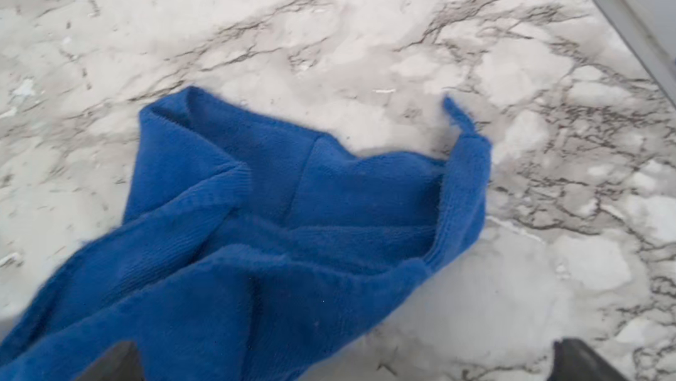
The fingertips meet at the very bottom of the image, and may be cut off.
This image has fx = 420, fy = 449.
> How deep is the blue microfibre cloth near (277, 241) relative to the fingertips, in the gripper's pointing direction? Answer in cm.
6.6 cm
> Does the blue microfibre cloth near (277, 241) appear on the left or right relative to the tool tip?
left
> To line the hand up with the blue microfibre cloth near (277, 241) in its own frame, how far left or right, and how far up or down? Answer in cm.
left by 2.4 cm, down by 2.3 cm
